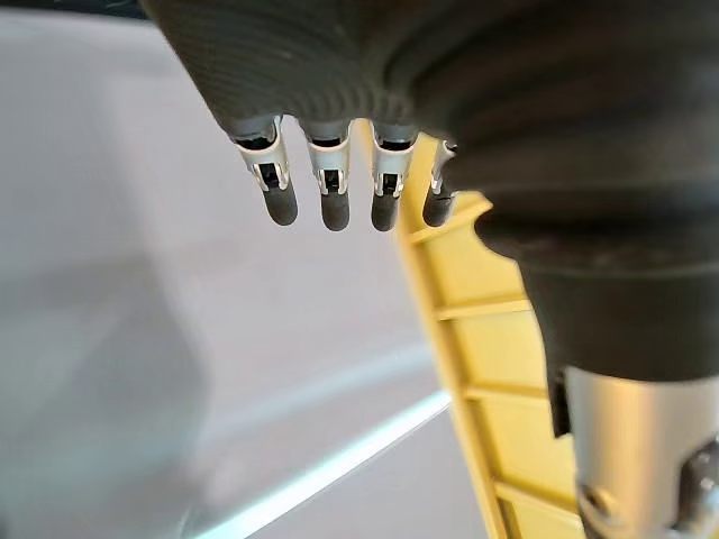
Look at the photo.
Could you check if the point at 688,39 is closer to the camera than 2 centimeters? Answer yes or no.
Answer: No
For this image, determine the depth of the point at 334,127.
Answer: 10.6 centimeters
Along the viewing direction, how far away is the point at 165,250?
Answer: 69.9 centimeters
which one is more distant the point at 366,60 or the point at 125,359
Answer: The point at 125,359
Kindly provide the distance between the point at 125,359 and the point at 194,393.
Answer: 14.3 centimeters
